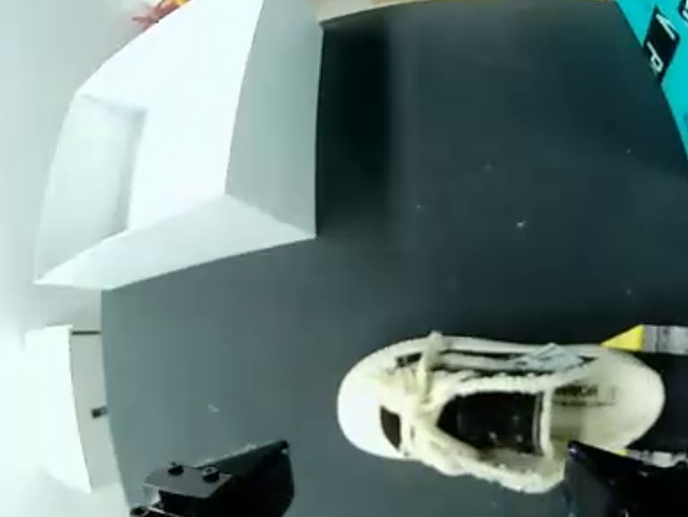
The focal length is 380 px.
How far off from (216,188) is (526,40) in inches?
15.46

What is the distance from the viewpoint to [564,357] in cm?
22.8

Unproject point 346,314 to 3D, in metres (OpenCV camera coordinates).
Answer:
(0.002, 0.052, 0.349)

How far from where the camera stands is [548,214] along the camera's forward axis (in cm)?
29.6

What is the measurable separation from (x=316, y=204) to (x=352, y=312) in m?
0.12

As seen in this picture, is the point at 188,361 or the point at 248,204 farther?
the point at 188,361

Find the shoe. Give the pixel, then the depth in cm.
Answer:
(496, 410), 22.2 cm

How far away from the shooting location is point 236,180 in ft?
0.84

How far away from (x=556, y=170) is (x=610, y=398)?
208 millimetres

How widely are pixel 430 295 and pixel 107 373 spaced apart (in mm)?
501

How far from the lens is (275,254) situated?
39.0 centimetres

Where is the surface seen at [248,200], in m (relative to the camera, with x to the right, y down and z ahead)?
(-0.071, -0.044, 0.271)

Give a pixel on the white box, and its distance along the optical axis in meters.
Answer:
(184, 131), 0.489 meters

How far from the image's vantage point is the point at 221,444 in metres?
0.38

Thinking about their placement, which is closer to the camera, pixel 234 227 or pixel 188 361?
pixel 234 227

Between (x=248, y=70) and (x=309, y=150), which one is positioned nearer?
(x=248, y=70)

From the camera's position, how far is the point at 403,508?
29.5 cm

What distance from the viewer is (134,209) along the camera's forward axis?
50.6 centimetres

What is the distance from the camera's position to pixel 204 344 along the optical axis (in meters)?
0.41
